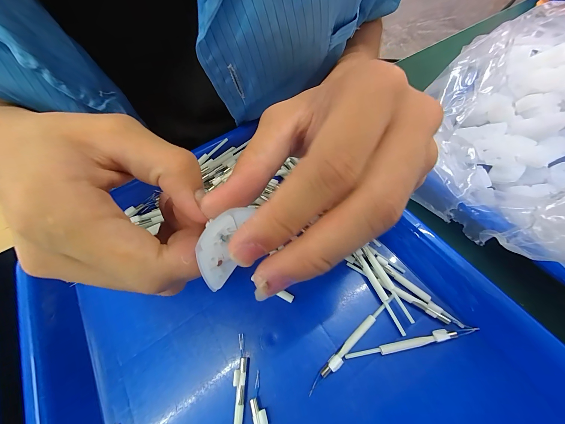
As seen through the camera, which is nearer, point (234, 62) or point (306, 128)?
point (306, 128)

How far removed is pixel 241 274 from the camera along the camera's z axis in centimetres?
17.7

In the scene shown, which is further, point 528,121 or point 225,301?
point 528,121

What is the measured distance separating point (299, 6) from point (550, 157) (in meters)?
0.219

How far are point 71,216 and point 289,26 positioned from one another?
14.9cm

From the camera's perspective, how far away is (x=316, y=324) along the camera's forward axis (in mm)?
159

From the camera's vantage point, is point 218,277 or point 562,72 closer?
point 218,277

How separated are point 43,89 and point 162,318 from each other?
0.547 feet

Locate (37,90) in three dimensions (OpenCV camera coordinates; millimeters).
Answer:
(-152, -76, 150)

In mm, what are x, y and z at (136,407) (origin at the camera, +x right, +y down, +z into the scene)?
(-88, 118, 146)

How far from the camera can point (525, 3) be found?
1.202 feet

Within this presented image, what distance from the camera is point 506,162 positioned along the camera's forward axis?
0.623ft

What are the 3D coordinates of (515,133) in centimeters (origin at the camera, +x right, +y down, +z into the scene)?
(19.0, -6.4, 19.6)

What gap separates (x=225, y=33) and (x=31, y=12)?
3.96 inches

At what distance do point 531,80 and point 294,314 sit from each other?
28.9 centimetres

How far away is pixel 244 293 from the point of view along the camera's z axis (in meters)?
0.173

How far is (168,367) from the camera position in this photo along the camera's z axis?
157 mm

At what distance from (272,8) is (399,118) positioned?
10.3cm

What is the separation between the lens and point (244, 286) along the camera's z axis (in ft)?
0.571

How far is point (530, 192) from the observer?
0.180 m

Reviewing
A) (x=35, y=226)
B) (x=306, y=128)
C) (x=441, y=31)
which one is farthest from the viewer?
(x=441, y=31)

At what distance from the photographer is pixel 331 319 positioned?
159 millimetres

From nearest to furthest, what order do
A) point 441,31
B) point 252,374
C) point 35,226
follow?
1. point 35,226
2. point 252,374
3. point 441,31
